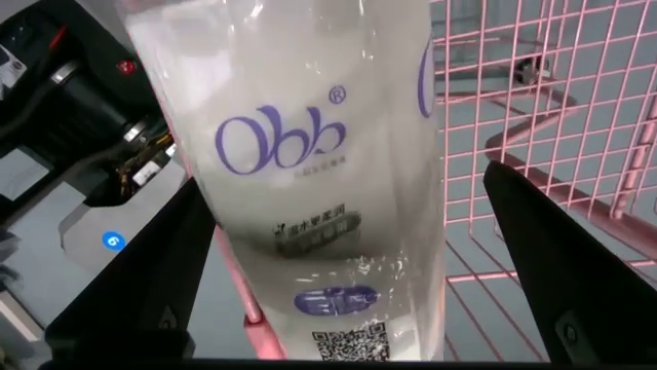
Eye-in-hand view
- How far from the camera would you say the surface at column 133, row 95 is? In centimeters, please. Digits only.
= 61.0
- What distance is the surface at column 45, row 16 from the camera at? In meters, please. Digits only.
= 0.541
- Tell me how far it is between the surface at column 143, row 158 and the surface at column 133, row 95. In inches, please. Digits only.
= 6.2
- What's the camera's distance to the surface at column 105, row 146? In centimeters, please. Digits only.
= 67.2
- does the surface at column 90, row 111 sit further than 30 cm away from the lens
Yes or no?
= Yes
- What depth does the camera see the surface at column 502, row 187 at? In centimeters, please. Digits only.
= 11.3
